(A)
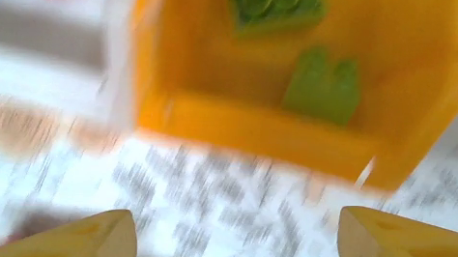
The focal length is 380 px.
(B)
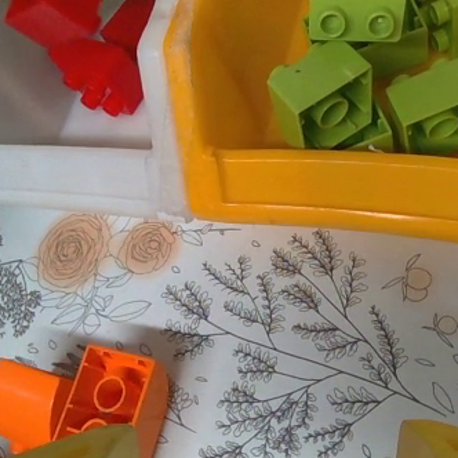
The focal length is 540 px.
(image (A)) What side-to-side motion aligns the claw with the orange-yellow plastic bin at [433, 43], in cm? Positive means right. +7.6
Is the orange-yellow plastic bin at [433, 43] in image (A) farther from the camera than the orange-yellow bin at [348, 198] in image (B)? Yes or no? No.
